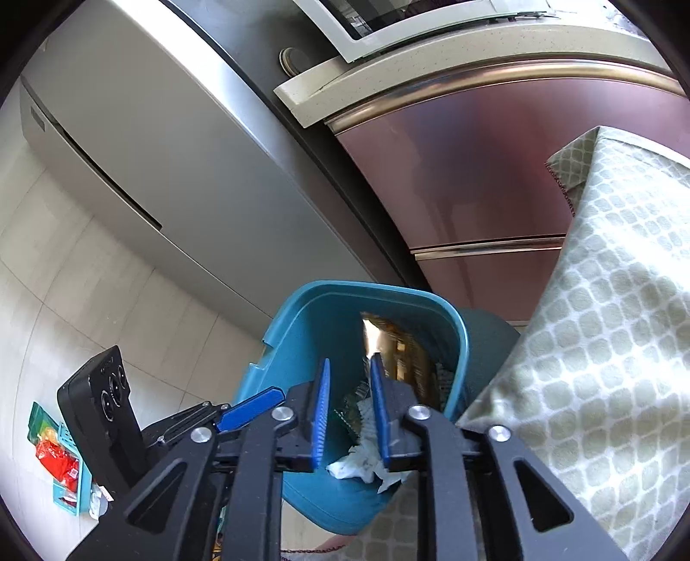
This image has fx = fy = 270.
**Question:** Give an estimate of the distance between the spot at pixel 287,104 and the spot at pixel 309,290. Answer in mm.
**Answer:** 316 mm

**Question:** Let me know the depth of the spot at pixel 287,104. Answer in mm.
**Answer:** 335 mm

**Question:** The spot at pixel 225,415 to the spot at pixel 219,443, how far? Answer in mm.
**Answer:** 132 mm

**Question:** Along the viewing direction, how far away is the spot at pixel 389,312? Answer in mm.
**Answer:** 233 mm

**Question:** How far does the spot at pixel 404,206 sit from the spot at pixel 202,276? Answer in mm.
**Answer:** 694 mm

